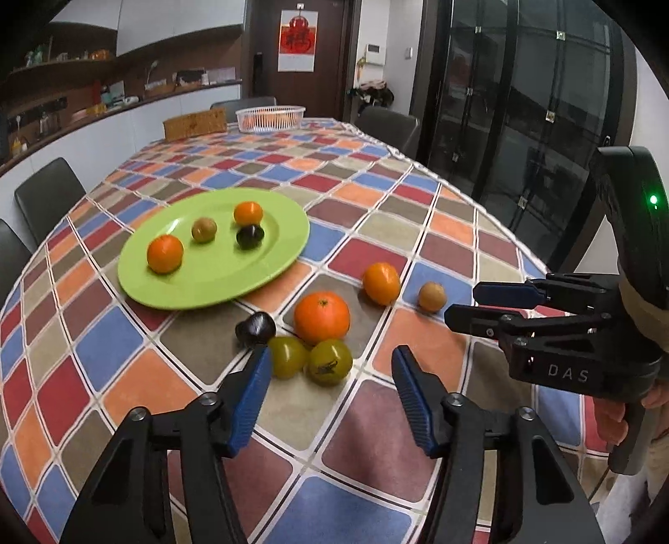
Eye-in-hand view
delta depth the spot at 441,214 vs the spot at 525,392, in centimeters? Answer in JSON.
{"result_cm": 20.9}

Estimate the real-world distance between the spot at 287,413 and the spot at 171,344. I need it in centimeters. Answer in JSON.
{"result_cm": 10.7}

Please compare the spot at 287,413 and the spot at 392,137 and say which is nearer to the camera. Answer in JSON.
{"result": "spot at 287,413"}

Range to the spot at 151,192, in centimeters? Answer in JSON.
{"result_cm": 38.4}

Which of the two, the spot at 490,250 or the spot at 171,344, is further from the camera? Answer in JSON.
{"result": "spot at 490,250"}

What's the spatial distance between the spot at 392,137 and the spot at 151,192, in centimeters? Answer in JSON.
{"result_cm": 66.0}

